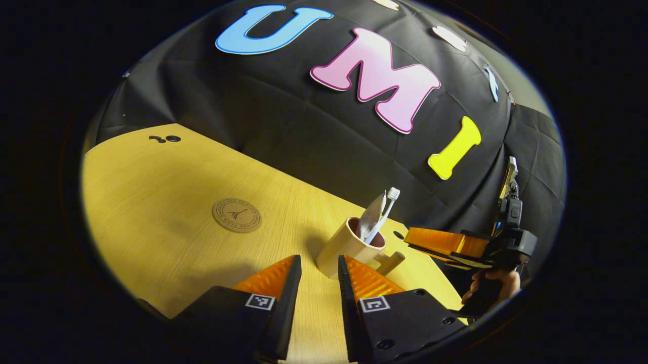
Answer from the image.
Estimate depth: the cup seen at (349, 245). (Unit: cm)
approx. 21.8 centimeters
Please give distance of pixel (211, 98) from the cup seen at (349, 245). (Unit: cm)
approx. 57.5 centimeters
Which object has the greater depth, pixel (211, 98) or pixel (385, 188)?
pixel (385, 188)
